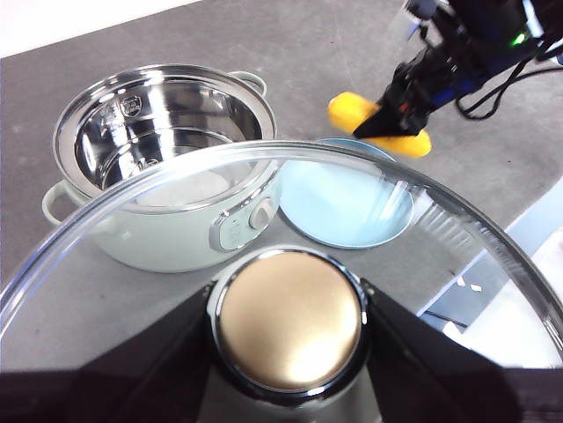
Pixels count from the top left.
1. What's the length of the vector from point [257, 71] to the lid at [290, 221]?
13.9 in
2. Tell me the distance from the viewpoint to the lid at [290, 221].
21.5 in
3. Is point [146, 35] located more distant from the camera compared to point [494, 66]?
yes
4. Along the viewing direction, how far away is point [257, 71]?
29.7 in
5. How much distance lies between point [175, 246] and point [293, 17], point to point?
26.5 in
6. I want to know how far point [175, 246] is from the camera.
16.6 in
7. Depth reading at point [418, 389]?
3.3 in
